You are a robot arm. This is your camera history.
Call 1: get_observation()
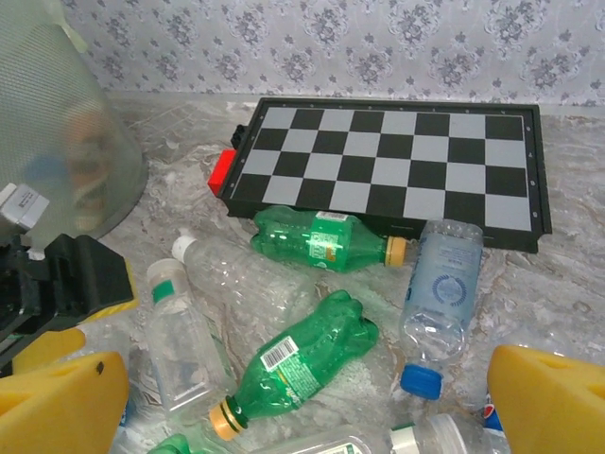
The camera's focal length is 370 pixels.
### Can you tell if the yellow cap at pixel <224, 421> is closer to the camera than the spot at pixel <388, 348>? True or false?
True

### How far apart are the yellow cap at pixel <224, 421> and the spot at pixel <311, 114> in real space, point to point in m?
0.371

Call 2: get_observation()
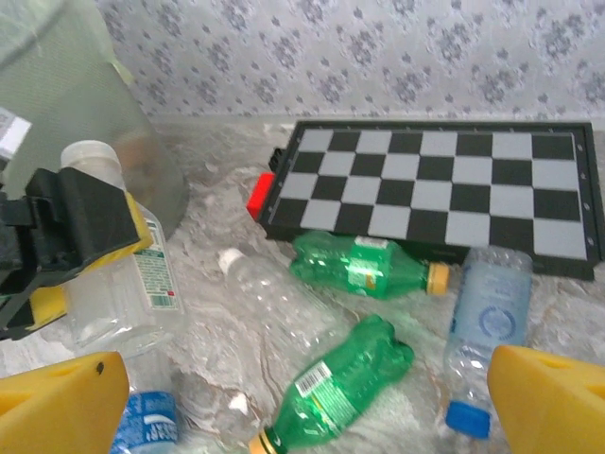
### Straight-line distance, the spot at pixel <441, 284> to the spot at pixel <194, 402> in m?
0.280

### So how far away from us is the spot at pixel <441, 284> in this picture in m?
0.348

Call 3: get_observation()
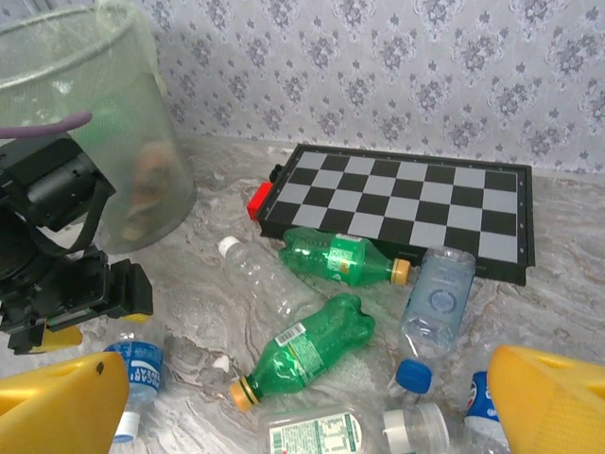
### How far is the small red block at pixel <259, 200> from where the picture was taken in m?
0.567

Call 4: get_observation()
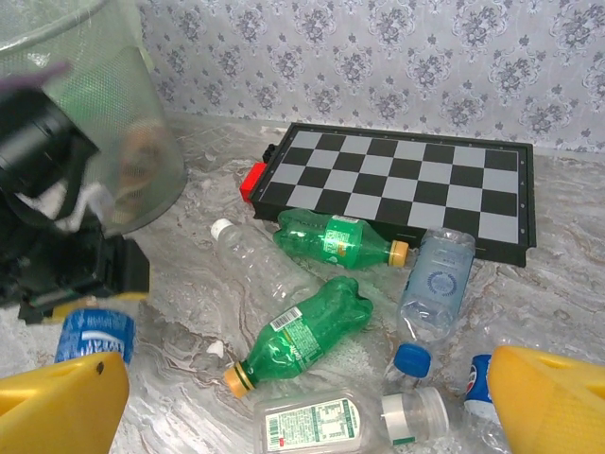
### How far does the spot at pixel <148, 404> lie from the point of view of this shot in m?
0.389

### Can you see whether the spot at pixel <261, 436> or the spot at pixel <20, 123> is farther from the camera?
spot at pixel <261, 436>

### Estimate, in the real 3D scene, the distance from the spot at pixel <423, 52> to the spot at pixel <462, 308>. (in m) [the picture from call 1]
0.359

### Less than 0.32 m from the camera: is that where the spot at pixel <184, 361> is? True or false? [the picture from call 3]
False

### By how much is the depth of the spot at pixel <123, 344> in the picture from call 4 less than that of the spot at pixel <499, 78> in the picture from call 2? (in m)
0.135

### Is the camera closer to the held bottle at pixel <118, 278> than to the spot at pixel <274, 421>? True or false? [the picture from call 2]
True

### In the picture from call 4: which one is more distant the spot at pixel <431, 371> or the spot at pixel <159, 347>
spot at pixel <159, 347>

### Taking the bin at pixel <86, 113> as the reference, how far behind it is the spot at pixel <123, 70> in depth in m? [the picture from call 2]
0.074

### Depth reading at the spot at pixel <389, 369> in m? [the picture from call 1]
0.344

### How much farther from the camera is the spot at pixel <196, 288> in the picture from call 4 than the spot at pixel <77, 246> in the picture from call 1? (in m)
0.225

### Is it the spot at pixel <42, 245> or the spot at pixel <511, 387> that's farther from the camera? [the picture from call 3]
spot at pixel <42, 245>

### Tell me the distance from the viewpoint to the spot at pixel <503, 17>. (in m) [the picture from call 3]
0.467

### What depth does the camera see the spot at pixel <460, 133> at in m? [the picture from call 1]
0.430

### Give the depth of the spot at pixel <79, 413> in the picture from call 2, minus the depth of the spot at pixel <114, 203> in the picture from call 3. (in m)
-0.431

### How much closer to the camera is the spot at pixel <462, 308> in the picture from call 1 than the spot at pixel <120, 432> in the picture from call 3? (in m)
0.047

